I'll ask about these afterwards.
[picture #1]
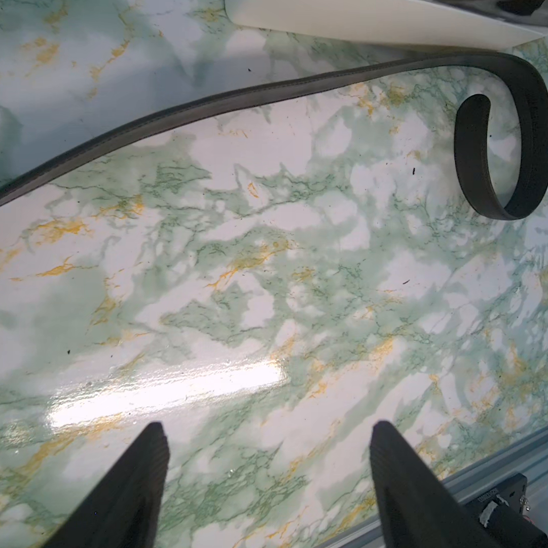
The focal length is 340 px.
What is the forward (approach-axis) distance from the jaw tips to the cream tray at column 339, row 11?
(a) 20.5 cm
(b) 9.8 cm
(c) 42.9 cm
(a) 20.5 cm
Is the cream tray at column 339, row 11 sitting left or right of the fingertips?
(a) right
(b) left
(a) right
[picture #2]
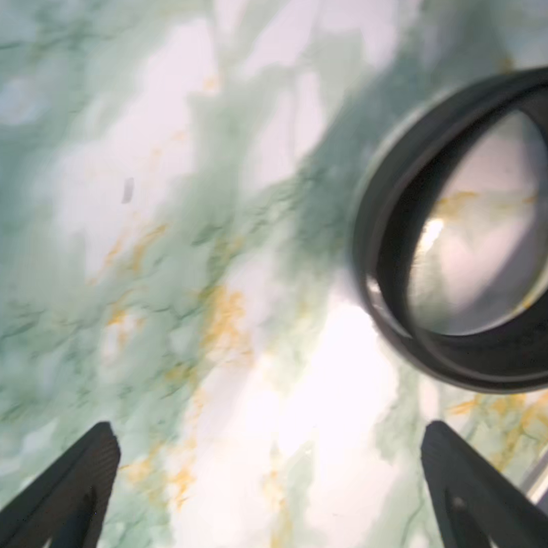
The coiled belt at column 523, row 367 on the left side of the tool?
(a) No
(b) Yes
(a) No
